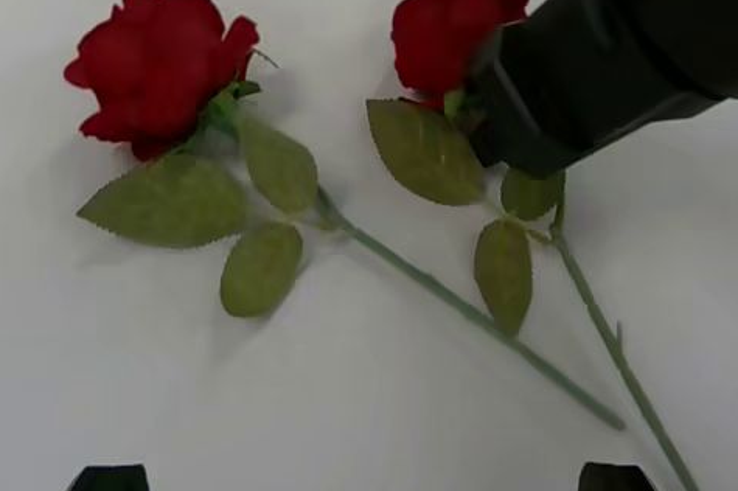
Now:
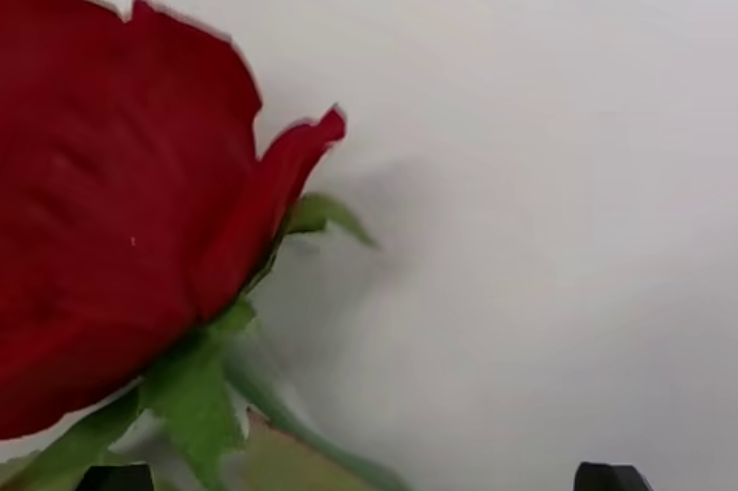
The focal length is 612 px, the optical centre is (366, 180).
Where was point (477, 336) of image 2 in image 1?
[336, 128]
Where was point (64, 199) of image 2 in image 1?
[169, 41]
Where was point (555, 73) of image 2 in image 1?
[353, 23]
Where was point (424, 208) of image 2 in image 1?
[303, 82]
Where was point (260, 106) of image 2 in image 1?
[224, 30]
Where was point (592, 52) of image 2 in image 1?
[368, 12]
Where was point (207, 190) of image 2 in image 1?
[212, 43]
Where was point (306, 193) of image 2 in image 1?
[248, 81]
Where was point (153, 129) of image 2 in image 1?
[192, 22]
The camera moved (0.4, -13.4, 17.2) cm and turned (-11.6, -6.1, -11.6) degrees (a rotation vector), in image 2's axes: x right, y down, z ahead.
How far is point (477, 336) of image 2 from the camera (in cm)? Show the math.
Same point in image 1: (336, 128)
Lens distortion: small
With the camera's turn undone = (336, 128) rotated by (11.6, 6.1, 11.6) degrees = (426, 1)
Shift in y = 1 − 336 = -335 px
Pixels from centre = 1 − 180 = -179 px
Depth = (focal length × move down − pixels from centre × move ahead) / shift = (612 × (-13.4) − (-179) × 17.2) / (-335) = (-8200.8 − (-3078.8)) / (-335) = -5122 / (-335) = 15.3 cm
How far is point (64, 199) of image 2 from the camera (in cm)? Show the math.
Same point in image 1: (169, 41)
Lens distortion: small
With the camera's turn undone = (169, 41) rotated by (11.6, 6.1, 11.6) degrees = (273, -124)
Shift in y = -124 − 199 = -323 px
Pixels from centre = -124 − 180 = -304 px
Depth = (focal length × move down − pixels from centre × move ahead) / shift = (612 × (-13.4) − (-304) × 17.2) / (-323) = (-8200.8 − (-5228.8)) / (-323) = -2972 / (-323) = 9.2 cm
